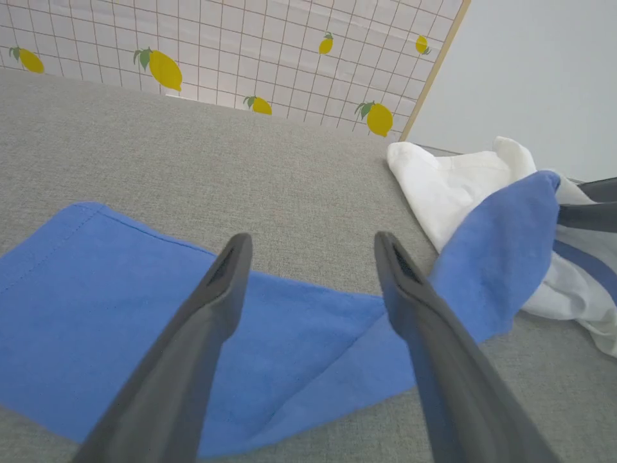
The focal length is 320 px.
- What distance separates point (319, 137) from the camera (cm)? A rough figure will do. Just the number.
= 37
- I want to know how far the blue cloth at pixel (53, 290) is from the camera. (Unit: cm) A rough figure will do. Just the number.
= 16
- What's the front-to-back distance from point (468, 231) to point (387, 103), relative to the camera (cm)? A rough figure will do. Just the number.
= 65
